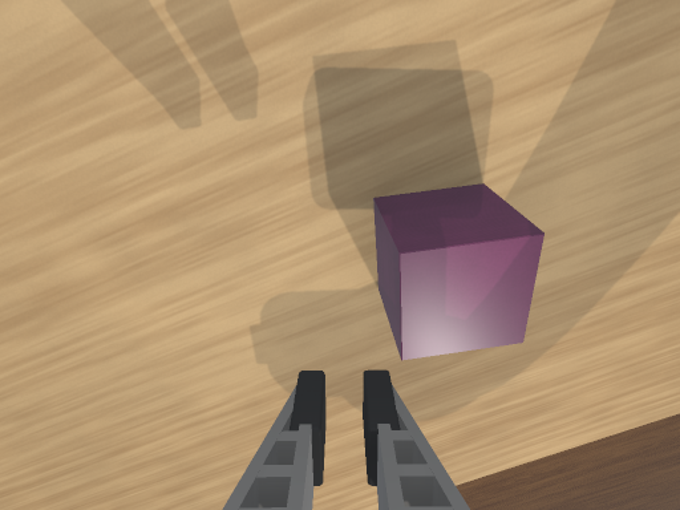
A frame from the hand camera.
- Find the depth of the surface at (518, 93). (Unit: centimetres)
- Estimated at 13.6 centimetres.
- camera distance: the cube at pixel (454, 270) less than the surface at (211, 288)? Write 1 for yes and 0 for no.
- 1
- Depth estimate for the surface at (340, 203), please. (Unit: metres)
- Its depth is about 0.150 metres.
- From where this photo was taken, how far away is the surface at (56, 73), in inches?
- It's 4.7 inches away.
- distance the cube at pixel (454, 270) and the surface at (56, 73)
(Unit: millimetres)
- Around 137 millimetres, point to point.
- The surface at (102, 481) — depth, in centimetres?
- Maybe 22.1 centimetres.
